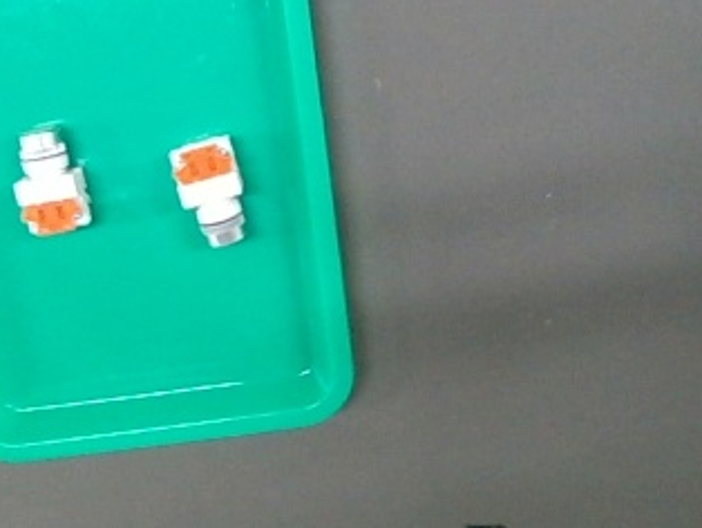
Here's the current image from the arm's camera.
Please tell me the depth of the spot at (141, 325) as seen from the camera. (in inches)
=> 22.4 inches.
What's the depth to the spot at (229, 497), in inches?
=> 24.1 inches.
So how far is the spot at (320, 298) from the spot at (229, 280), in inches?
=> 2.5 inches.
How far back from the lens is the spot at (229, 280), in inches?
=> 22.3 inches.
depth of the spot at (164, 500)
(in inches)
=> 24.0 inches.
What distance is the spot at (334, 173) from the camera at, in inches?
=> 21.7 inches.
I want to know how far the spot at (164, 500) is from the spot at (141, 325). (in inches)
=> 5.3 inches.
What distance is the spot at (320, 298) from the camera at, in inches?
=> 21.5 inches.
